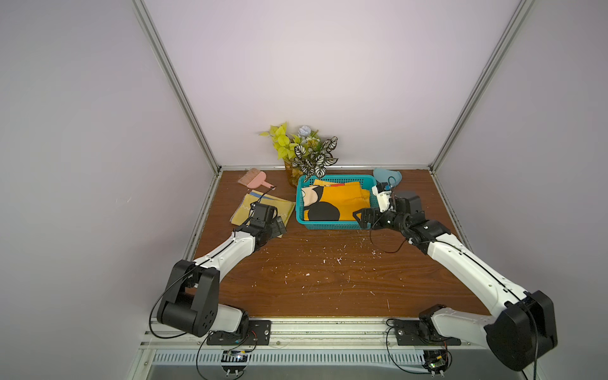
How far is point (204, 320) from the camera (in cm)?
43.1
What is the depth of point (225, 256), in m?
0.52
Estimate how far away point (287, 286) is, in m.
0.85
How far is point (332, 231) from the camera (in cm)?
99.0
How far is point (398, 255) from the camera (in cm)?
91.9
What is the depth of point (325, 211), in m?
0.98
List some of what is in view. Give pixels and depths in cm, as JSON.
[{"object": "artificial potted plant", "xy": [307, 154], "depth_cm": 93.6}]
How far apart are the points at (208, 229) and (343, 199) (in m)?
0.61
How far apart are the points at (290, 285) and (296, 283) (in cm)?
2.4
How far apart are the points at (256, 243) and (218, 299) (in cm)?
19.5
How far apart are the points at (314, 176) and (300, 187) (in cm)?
12.0
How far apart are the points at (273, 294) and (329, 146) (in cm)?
62.9
